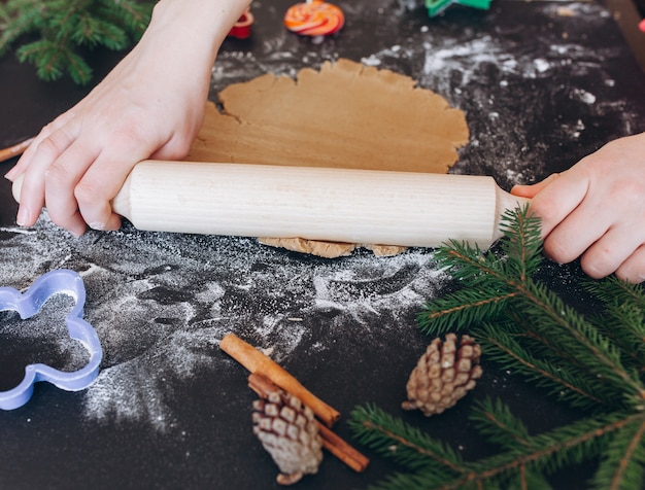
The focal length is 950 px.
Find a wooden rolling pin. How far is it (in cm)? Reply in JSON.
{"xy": [310, 202], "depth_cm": 63.4}
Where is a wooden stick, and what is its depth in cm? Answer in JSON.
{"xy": [276, 376], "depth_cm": 58.7}
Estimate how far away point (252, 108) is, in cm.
77.6
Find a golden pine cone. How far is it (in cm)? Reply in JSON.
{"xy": [289, 434], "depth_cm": 53.6}
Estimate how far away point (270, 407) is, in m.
0.543
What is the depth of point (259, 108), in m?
0.776
